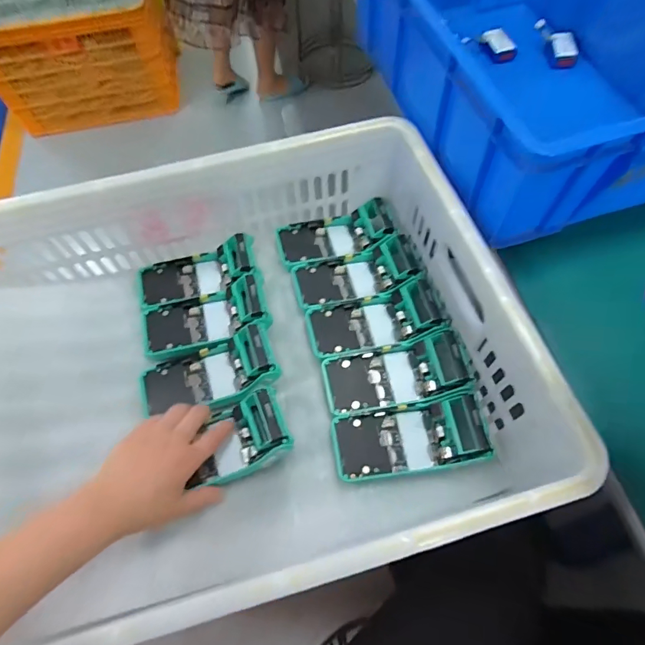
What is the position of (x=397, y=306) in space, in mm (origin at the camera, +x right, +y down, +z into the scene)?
(101, -21, 557)

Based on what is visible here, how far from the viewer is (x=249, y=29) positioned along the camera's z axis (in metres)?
1.611

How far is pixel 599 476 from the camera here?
31.5cm

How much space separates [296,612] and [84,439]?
767 mm

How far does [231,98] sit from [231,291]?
171.5 centimetres

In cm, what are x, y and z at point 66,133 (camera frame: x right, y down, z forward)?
(-119.7, -88.5, 194.7)

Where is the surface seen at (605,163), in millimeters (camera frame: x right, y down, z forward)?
(284, -159, 416)

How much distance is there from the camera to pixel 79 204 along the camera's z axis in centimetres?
49.8

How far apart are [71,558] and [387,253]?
1.566 ft

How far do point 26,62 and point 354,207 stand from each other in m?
1.876

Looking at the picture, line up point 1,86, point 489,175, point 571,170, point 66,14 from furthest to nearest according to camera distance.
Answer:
1. point 1,86
2. point 66,14
3. point 489,175
4. point 571,170

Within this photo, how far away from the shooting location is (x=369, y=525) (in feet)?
1.513

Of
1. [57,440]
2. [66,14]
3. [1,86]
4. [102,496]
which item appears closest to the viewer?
[102,496]

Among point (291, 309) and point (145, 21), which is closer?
point (291, 309)

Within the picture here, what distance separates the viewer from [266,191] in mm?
555

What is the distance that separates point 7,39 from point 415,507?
2198 mm

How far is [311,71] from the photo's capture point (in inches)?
82.12

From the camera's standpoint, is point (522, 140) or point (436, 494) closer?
point (522, 140)

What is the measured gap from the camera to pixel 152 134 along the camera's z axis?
2.050 m

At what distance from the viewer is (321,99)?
6.158 feet

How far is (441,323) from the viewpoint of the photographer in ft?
1.680

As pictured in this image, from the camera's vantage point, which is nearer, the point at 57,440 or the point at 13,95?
the point at 57,440

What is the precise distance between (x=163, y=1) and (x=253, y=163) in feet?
5.340
